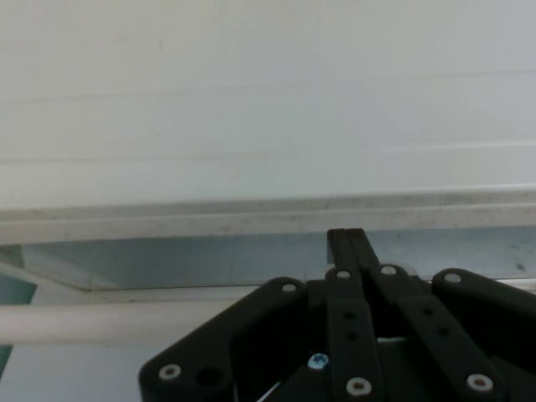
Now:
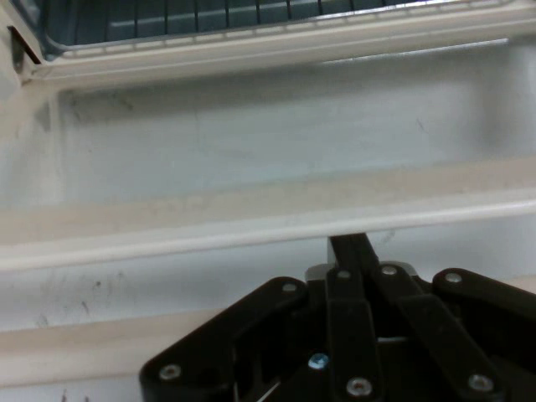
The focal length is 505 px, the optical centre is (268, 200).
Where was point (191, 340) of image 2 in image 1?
on the gripper
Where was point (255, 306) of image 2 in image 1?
on the gripper
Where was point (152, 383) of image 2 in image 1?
on the gripper
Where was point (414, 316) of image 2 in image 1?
on the gripper
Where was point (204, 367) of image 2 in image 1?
on the gripper
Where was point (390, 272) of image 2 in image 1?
on the gripper
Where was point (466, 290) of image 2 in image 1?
on the gripper
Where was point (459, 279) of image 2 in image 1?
on the gripper
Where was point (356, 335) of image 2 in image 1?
on the gripper
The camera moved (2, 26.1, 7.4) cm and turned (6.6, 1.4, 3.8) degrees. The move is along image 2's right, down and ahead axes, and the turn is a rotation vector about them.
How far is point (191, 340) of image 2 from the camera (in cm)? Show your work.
In image 1: it moves with the camera, so can't triangulate
Estimated depth ≈ 11.8 cm
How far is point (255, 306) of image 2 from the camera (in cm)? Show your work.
In image 1: it moves with the camera, so can't triangulate
Estimated depth ≈ 13.3 cm
